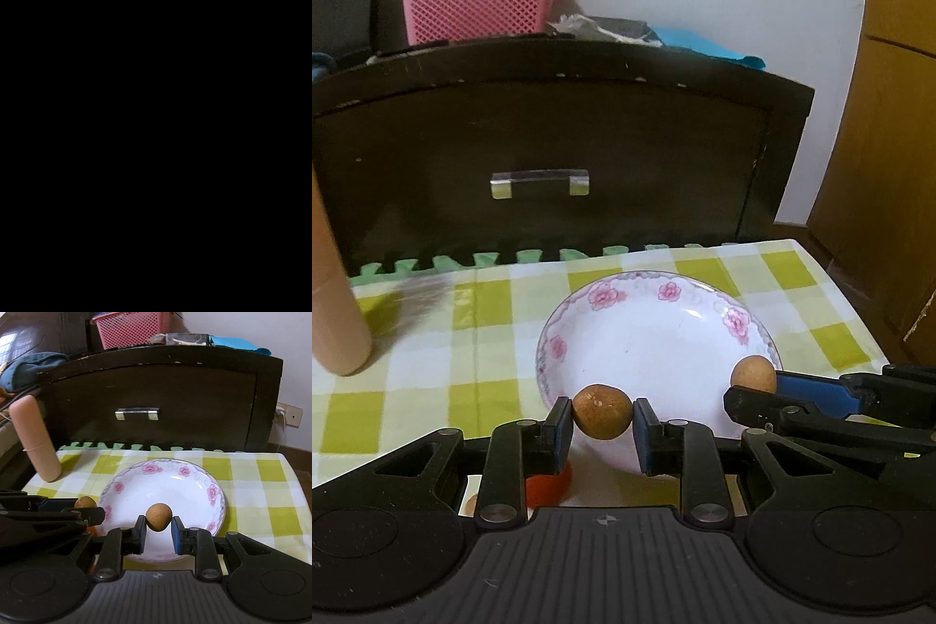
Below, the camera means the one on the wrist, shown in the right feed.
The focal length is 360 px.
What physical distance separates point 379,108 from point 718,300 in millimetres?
353

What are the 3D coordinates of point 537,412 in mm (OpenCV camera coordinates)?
(-62, 72, 247)

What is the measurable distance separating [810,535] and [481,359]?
26.9cm

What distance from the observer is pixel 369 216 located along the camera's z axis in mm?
294

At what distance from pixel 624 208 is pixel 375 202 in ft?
0.853

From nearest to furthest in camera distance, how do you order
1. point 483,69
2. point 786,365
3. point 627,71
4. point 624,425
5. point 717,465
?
point 717,465, point 624,425, point 483,69, point 627,71, point 786,365

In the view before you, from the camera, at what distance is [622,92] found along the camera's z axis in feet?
0.907

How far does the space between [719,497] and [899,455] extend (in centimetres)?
6.8

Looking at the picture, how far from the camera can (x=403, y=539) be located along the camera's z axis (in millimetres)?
45

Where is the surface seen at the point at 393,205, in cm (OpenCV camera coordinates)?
(-23.0, -11.0, 29.6)

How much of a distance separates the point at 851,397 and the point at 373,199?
1.350ft

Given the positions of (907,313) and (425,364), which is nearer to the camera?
(425,364)

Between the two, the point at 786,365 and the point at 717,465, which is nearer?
the point at 717,465

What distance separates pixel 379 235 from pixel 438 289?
3.90 inches

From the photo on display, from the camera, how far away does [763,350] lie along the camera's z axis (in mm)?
274

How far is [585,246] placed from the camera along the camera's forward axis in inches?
15.13

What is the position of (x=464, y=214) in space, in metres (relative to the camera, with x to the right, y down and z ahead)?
(-0.158, -0.099, 0.325)

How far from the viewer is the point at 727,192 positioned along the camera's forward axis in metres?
0.371

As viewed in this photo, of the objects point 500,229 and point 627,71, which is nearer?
point 627,71

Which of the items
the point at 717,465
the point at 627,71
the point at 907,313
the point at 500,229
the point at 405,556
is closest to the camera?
the point at 405,556

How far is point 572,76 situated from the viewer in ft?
0.846

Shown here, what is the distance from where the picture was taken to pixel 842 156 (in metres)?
0.737

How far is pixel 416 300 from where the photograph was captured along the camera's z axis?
304 millimetres
